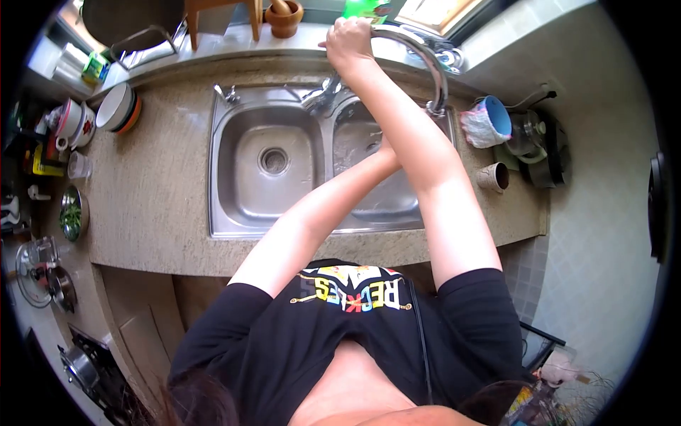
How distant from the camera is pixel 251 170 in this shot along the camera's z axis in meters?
0.693

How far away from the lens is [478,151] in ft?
2.152

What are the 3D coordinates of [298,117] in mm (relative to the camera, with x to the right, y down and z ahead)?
(-146, -387, 867)

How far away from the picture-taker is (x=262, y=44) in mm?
446

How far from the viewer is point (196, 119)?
494 millimetres

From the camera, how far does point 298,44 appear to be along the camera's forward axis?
47.3 cm

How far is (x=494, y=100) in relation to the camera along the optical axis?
50.9 cm

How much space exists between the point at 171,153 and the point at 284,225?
18.18 inches

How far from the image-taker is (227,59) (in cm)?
46.0

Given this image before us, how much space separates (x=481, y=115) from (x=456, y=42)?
0.276 meters

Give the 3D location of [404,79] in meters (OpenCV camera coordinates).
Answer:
(0.223, -0.402, 0.574)

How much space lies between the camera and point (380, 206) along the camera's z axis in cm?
82.1

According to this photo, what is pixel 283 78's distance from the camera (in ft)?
1.777

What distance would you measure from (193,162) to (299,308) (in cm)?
50.1

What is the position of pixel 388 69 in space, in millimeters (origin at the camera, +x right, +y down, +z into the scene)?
(164, -410, 537)
